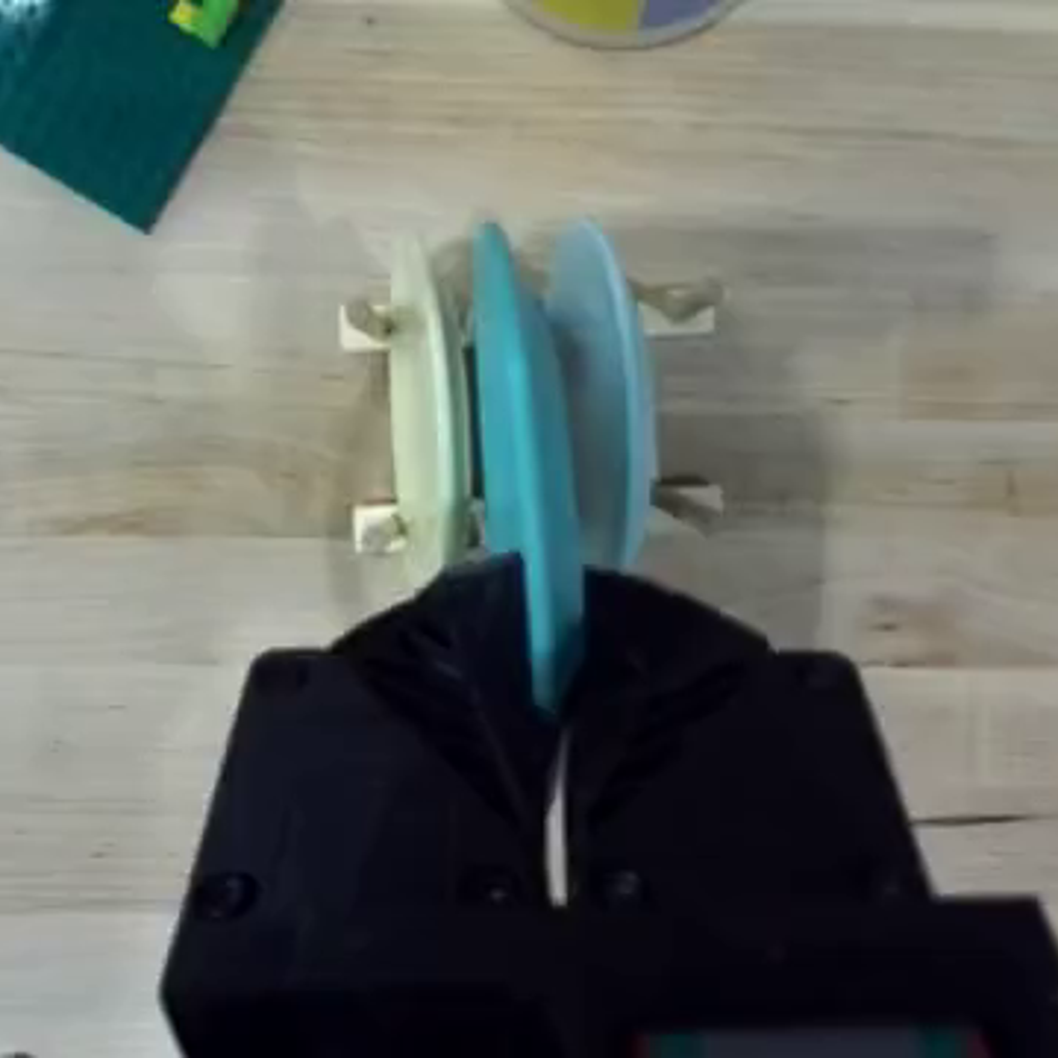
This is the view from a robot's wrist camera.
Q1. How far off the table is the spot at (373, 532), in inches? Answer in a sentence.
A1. Its height is 0.6 in.

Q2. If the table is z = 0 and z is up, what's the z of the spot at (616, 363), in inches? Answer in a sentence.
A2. Its height is 4.7 in.

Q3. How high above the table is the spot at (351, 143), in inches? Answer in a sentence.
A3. Its height is 0.0 in.

